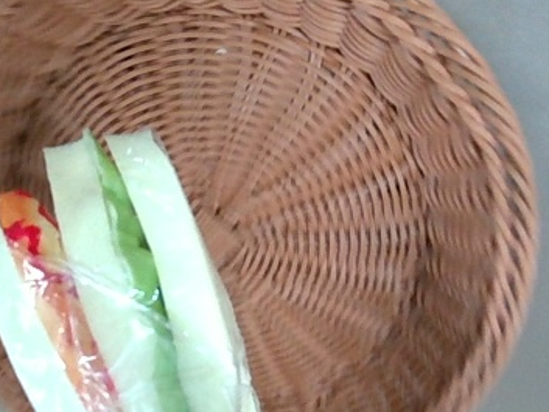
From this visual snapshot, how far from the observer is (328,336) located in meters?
0.325

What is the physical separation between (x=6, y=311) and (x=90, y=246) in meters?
0.023

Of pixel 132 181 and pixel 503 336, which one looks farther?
pixel 503 336

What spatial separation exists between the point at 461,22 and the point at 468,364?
0.497 ft

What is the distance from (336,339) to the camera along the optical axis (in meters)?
0.325

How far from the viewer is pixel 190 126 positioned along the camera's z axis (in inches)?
11.53

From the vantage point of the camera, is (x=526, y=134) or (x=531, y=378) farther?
(x=531, y=378)

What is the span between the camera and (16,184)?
0.313 m

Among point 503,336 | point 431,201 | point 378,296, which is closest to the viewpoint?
point 503,336

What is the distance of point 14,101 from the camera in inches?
11.39

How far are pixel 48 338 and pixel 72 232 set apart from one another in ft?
0.081

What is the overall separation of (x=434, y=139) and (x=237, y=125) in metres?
0.089

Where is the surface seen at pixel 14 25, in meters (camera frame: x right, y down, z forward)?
(-0.111, -0.076, 0.256)

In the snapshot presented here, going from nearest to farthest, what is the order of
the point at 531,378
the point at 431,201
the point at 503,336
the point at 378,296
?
1. the point at 503,336
2. the point at 431,201
3. the point at 378,296
4. the point at 531,378

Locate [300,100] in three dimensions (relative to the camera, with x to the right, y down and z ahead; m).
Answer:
(0.011, -0.047, 0.282)

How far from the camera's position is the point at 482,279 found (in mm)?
267

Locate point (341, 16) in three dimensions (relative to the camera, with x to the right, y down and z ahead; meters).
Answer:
(0.025, -0.073, 0.246)

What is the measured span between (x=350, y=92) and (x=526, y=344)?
0.171m

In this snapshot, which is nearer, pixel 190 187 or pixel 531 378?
pixel 190 187

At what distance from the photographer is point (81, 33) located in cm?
27.7

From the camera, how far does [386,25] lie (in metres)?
0.228

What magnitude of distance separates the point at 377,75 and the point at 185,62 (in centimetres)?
8.6

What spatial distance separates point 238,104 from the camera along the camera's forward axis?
0.940ft
